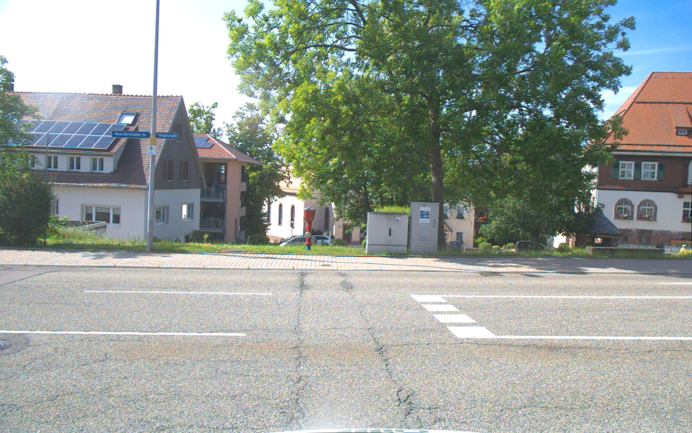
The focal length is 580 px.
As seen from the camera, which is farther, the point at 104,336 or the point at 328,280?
the point at 328,280

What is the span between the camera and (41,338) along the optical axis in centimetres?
650

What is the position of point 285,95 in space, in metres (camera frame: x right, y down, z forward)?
(-2.14, -3.64, 18.96)

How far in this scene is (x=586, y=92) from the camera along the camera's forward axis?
57.5 ft

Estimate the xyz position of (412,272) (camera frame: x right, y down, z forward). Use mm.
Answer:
(1374, 1281, 13152)

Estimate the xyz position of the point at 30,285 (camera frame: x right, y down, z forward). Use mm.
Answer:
(-5711, 1231, 10328)

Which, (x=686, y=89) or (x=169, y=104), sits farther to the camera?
(x=686, y=89)

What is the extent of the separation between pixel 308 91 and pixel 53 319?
9.53 metres

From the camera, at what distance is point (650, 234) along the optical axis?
2245 inches

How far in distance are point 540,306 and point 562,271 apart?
5.10 meters

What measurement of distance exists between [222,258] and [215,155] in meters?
50.0

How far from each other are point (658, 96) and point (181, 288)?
206 ft

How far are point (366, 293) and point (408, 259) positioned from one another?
206 inches

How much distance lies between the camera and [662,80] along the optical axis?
203 ft

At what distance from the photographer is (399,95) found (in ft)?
62.7

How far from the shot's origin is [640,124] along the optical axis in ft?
193

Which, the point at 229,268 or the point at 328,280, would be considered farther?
the point at 229,268

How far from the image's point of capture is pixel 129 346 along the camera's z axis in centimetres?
620

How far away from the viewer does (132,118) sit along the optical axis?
41.9 m

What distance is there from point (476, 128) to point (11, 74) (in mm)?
13925

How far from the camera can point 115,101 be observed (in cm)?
4309

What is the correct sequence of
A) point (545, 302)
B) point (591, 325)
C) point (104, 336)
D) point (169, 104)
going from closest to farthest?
point (104, 336) → point (591, 325) → point (545, 302) → point (169, 104)

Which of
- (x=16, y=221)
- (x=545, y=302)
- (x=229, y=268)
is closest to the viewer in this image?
(x=545, y=302)
